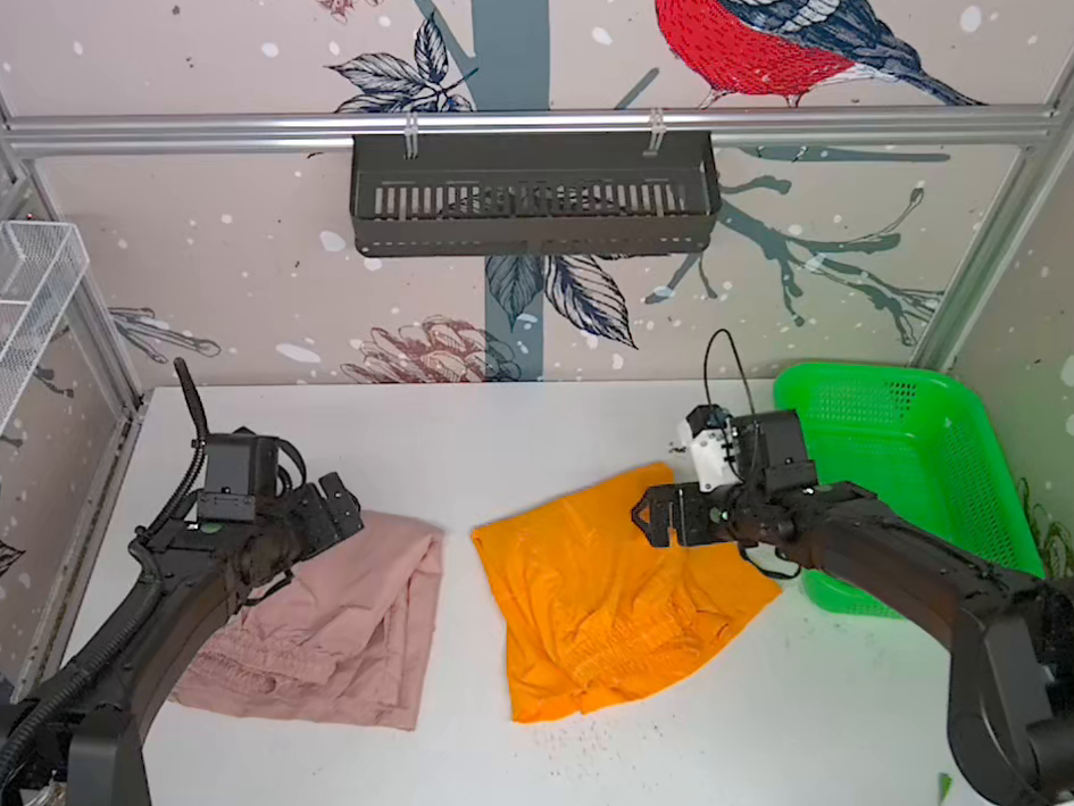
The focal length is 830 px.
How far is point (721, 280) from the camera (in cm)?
114.3
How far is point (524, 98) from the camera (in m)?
0.96
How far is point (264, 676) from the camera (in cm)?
91.9
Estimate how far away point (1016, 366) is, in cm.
102.7
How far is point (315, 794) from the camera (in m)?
0.88
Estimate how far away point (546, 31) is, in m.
0.90
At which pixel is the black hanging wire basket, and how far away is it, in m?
(441, 201), 1.076 m
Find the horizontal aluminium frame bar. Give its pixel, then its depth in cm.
(31, 131), 92.9 cm
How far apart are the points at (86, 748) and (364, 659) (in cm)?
51.1
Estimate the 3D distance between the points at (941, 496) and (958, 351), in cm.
23.4
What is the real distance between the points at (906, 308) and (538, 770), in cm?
82.3
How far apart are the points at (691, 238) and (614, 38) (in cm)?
23.1
